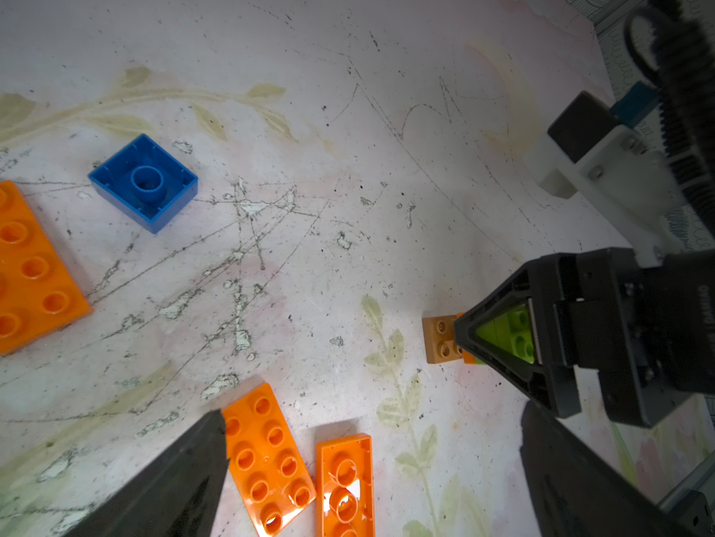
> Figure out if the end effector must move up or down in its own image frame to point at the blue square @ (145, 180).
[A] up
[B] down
[A] up
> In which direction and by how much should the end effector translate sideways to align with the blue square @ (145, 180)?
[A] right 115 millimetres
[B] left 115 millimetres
[B] left 115 millimetres
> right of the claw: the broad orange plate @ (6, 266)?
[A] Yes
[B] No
[B] No
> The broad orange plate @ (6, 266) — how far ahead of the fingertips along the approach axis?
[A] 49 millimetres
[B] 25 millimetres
[A] 49 millimetres
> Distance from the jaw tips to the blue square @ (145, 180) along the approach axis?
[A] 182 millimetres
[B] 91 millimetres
[B] 91 millimetres
